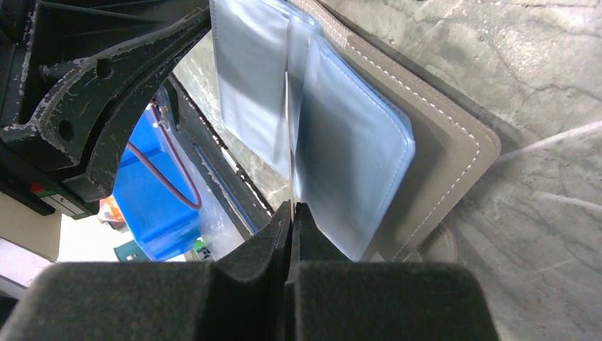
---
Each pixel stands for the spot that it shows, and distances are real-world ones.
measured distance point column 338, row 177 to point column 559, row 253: 0.076 m.
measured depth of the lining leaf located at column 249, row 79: 0.159 m.
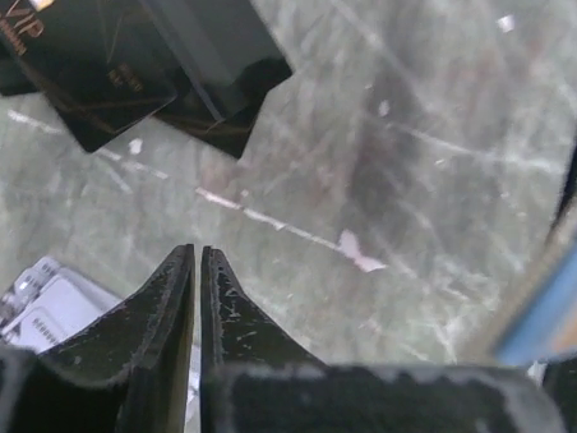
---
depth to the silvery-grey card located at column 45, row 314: 0.237 m.
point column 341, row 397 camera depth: 0.033 m.
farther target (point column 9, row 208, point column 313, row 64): Point column 313, row 64.
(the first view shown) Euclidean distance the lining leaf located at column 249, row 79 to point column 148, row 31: 0.055 m.
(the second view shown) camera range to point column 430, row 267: 0.330 m.
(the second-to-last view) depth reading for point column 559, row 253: 0.084 m.
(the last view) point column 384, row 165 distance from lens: 0.320 m.
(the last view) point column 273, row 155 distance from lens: 0.295 m.
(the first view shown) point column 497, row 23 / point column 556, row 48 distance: 0.014 m.
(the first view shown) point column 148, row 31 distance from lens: 0.154 m.
